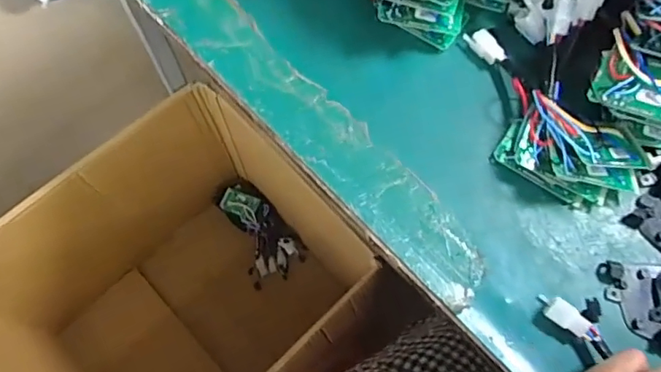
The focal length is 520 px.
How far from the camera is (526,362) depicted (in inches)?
15.55

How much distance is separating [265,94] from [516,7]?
0.808 ft

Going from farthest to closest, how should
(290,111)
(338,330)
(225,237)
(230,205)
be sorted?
(225,237), (230,205), (338,330), (290,111)

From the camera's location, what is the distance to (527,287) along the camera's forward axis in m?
0.419

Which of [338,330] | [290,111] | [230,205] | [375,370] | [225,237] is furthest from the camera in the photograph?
[225,237]

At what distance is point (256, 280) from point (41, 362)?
1.385 feet

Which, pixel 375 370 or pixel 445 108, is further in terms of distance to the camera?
pixel 375 370

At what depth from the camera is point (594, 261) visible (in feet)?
1.402

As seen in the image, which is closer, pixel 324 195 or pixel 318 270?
pixel 324 195

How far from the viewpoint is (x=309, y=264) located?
118.5cm

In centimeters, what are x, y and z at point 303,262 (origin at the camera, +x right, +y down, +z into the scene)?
(-6.0, 17.2, 118.2)

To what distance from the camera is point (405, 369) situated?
0.559 metres

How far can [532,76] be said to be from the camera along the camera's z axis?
46.4 centimetres

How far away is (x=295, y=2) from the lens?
0.535m

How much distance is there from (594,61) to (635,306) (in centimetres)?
20.1

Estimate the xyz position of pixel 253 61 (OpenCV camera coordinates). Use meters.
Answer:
(-0.073, -0.118, 0.498)

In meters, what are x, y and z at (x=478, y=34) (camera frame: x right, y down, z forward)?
(0.137, -0.140, 0.486)

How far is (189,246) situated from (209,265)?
6.6 cm

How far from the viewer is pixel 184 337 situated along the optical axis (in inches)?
44.75

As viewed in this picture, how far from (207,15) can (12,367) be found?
751mm

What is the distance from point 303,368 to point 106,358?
0.599 metres

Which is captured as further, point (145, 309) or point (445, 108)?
point (145, 309)

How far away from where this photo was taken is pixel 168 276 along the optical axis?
3.949ft
